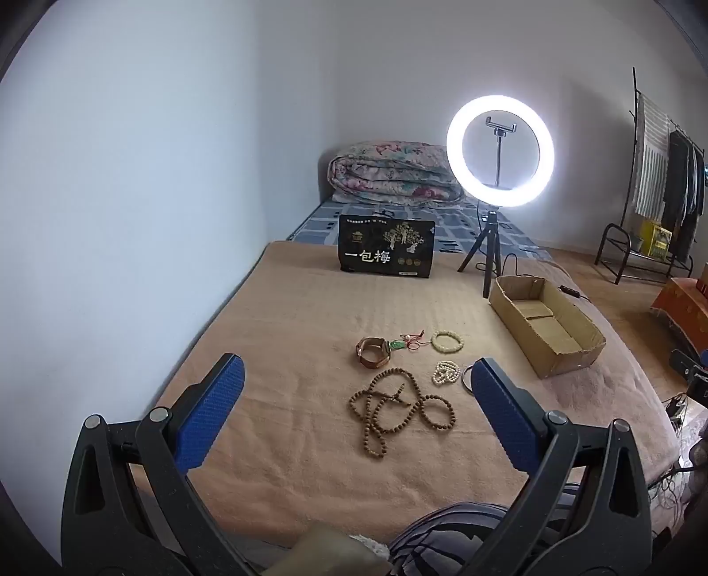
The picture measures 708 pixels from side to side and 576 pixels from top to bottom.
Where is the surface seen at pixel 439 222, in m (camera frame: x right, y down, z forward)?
(0.366, -0.249, 1.136)

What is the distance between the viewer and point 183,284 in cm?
42.7

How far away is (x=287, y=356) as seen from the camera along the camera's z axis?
0.44 meters

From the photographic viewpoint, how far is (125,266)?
0.938ft

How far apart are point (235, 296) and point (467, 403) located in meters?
0.52

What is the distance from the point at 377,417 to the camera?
0.34 metres

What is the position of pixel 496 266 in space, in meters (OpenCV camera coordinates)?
(0.382, -0.034, 0.668)

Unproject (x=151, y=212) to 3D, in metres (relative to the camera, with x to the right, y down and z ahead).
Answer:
(-0.317, -0.104, 0.329)

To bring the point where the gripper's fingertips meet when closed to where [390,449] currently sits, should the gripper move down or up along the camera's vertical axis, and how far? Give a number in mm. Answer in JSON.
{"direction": "down", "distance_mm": 181}

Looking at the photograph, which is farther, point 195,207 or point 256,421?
point 195,207

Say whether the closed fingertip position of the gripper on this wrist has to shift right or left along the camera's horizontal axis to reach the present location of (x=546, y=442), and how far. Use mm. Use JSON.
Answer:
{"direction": "right", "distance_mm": 56}

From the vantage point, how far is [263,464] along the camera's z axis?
0.27 meters

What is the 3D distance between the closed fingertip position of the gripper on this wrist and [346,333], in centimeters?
37.0

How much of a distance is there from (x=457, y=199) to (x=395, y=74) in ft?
3.07

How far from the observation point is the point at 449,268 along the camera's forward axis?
73.3 centimetres

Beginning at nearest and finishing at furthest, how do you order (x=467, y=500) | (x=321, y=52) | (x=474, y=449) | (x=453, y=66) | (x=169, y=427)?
(x=169, y=427) → (x=467, y=500) → (x=474, y=449) → (x=321, y=52) → (x=453, y=66)

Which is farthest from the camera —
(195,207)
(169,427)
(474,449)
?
(195,207)

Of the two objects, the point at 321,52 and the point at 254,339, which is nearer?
the point at 254,339

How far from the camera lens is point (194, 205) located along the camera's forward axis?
43.4 cm

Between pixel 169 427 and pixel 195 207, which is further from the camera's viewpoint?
pixel 195 207

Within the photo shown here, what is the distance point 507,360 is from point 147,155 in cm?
68.8

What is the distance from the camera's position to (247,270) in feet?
2.22

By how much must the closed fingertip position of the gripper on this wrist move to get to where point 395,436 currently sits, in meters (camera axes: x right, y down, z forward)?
(0.053, 0.171, 0.184)

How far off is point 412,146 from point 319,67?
62.0 cm

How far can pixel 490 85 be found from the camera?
1.31 metres

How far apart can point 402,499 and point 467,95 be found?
1968 mm

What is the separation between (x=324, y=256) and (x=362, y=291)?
0.20 metres
